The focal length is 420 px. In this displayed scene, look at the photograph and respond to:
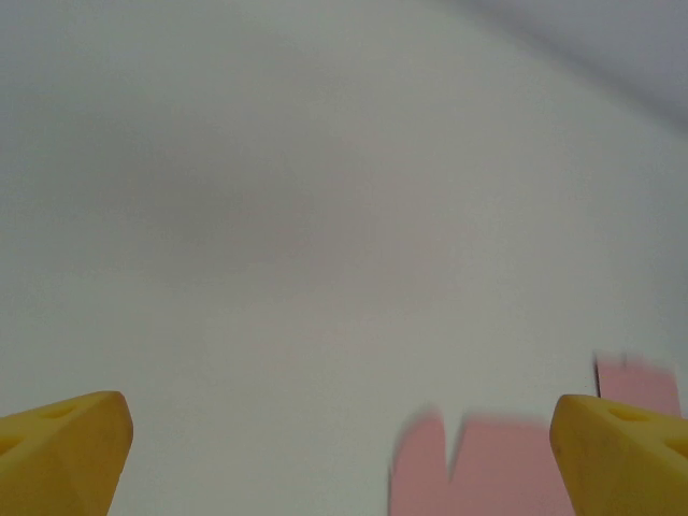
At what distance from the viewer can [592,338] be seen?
0.35 meters

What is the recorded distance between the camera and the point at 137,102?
0.818 feet

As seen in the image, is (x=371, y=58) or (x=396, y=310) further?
(x=371, y=58)

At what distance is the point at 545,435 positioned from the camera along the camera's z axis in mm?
302

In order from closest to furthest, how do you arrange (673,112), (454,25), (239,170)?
(239,170)
(454,25)
(673,112)

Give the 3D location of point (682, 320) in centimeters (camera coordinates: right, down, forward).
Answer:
(34.1, 6.3, 41.6)

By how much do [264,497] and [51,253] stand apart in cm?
16.4

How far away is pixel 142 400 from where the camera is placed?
0.675ft

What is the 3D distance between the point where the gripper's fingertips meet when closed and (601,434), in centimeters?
4.9

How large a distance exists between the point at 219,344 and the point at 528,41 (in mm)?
451

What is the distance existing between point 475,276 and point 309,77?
0.637 feet

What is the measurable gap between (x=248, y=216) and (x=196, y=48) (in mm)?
122

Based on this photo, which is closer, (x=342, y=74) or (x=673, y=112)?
(x=342, y=74)

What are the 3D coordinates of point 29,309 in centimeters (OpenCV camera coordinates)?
(-14.7, 2.4, 19.8)

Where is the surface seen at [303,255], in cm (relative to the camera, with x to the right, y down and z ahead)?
(-2.3, -0.2, 26.6)

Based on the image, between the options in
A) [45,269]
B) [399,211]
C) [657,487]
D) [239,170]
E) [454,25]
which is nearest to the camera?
[657,487]

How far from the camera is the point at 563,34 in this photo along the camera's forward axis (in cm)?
45.2

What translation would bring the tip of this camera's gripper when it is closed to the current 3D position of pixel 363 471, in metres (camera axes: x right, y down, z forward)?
(0.012, 0.088, 0.147)

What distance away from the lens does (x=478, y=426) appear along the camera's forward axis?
282mm

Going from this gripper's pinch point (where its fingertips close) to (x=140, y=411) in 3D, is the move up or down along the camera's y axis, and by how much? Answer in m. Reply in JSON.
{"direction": "down", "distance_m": 0.040}

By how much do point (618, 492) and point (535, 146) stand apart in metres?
0.39

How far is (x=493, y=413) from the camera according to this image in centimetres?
29.0

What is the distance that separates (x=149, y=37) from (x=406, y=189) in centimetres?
20.0

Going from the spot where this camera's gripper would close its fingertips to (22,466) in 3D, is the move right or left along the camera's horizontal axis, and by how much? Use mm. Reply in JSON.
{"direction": "left", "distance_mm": 51}

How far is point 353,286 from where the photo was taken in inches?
10.78

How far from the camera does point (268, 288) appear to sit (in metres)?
0.25

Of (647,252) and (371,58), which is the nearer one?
(371,58)
